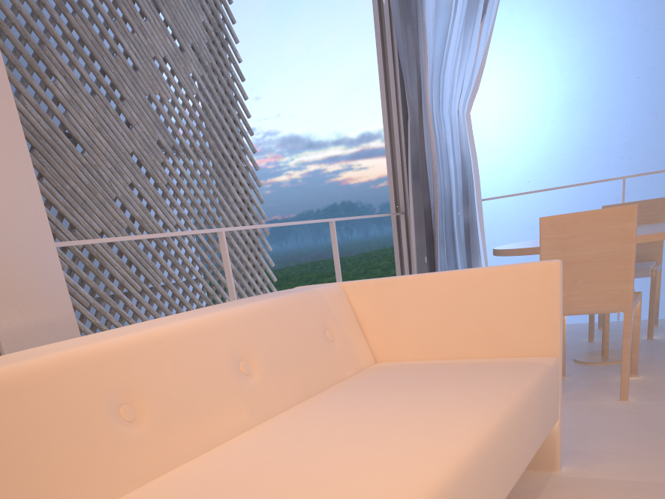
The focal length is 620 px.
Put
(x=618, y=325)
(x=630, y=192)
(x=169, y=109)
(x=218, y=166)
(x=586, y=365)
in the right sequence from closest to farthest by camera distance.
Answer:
(x=586, y=365)
(x=618, y=325)
(x=169, y=109)
(x=218, y=166)
(x=630, y=192)

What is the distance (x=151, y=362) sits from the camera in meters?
0.74

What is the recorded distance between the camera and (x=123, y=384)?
0.69 meters

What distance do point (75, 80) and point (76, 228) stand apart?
70 cm

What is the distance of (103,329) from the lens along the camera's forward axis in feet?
10.9

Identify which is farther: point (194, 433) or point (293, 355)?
point (293, 355)

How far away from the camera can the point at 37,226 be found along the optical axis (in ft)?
3.57

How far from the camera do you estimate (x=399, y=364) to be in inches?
42.8

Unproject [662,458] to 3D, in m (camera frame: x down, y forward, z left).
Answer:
(0.34, 1.02, -0.57)

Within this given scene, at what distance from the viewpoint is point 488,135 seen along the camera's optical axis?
28.8 feet

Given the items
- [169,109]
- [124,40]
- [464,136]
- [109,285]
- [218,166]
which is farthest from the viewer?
[218,166]

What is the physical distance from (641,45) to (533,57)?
1.14 m

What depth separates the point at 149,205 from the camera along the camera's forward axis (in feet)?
12.8

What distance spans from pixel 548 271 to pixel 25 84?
2.97 meters

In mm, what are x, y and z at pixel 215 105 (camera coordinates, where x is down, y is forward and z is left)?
(-864, 4700, 769)

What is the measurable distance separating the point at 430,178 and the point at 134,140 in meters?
1.94

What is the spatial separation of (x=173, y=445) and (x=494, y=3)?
2.17 metres

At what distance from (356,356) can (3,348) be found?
0.57 metres

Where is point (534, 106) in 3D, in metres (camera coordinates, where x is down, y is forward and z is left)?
(-1.55, 8.51, -2.39)

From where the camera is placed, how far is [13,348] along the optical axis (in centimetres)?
99

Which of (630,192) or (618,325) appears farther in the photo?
(630,192)

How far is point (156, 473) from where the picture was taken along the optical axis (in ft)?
2.17
